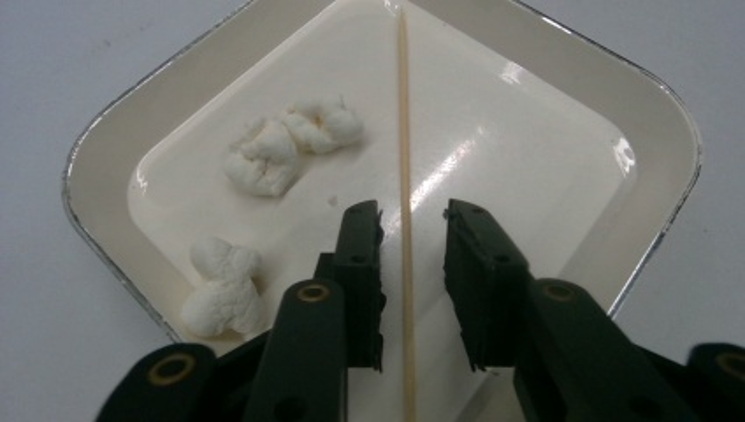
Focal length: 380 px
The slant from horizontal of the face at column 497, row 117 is 0 degrees.
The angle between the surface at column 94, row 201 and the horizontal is 70 degrees.
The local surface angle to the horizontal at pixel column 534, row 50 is 68 degrees.
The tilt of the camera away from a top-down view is 22 degrees.
